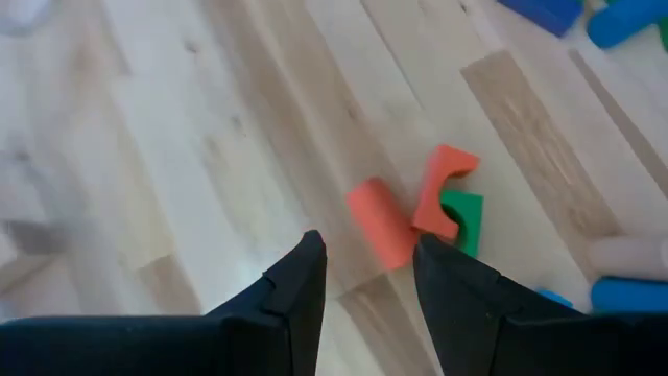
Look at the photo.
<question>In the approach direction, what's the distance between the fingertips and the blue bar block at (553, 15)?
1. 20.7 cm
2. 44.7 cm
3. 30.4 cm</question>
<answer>1. 20.7 cm</answer>
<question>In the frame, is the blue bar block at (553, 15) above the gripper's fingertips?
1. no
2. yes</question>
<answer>2. yes</answer>
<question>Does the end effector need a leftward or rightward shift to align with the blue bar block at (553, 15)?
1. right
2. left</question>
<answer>1. right</answer>
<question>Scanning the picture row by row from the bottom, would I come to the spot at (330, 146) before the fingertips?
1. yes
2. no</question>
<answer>2. no</answer>
